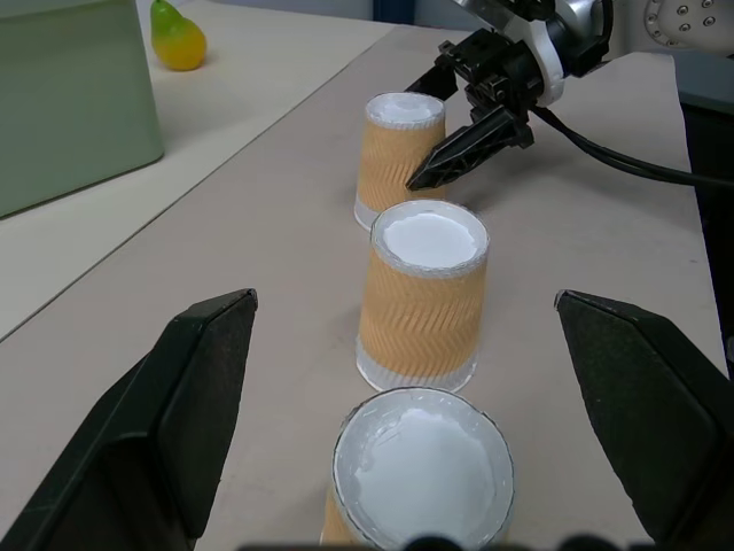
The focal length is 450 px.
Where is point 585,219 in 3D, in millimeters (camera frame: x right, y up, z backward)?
(168, 44, -349)

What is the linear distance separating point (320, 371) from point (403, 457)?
0.399 feet

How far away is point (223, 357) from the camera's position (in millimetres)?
82

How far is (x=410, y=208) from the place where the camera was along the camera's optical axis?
0.223 meters

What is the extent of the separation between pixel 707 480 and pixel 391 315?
15.9 cm

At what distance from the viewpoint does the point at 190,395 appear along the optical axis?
0.066 meters

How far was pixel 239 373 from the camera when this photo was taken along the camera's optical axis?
0.093 meters

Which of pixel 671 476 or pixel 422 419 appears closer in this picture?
pixel 671 476

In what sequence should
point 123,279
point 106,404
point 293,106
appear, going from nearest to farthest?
point 106,404 → point 123,279 → point 293,106

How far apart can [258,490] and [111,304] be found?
0.168 meters

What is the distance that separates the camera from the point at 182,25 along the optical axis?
56.6 centimetres

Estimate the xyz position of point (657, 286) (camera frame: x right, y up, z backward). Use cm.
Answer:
(19.3, -0.6, -30.0)

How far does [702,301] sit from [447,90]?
22.6 centimetres

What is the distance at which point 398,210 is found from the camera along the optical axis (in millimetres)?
222

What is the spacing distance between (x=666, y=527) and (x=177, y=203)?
1.275 feet

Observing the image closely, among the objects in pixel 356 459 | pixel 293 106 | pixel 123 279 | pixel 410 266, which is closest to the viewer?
pixel 356 459

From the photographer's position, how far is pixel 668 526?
0.220ft

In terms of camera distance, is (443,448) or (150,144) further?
(150,144)

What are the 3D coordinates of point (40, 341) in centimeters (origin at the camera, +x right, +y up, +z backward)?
(-20.2, -4.0, -27.5)

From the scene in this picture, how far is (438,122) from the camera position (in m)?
0.288

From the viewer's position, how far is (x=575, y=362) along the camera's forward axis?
0.097 m
